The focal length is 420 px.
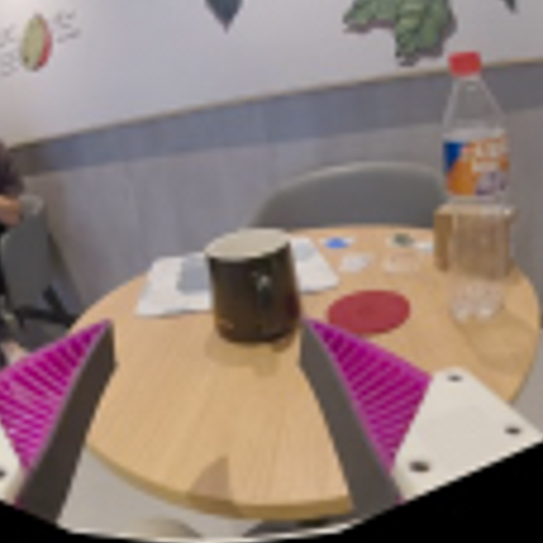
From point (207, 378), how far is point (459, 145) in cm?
31.4

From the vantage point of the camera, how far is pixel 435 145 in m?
1.312

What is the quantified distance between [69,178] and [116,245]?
0.400 meters

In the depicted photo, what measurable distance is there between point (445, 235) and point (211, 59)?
1.180 metres

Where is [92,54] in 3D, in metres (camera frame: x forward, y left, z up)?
(1.426, 0.725, 0.870)

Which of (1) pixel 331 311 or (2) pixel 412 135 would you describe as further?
(2) pixel 412 135

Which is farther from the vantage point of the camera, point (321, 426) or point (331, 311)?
point (331, 311)

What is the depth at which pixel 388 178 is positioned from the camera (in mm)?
1254

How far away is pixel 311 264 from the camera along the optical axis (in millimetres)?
609

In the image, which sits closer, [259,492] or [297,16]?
[259,492]

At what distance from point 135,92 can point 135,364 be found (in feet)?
4.469

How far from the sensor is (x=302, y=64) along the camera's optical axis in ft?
4.170

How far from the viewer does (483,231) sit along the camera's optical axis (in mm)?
352

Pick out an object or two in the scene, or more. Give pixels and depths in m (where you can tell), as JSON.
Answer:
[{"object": "dark cup", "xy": [250, 288], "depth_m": 0.417}, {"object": "round wooden table", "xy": [207, 426], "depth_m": 0.331}, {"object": "clear plastic bottle", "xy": [473, 154]}]

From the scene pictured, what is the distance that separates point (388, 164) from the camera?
127.0 cm

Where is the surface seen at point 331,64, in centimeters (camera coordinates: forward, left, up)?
(125.1, -21.7, 66.8)

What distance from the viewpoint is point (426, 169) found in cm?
118.6

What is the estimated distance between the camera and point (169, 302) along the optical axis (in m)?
0.553
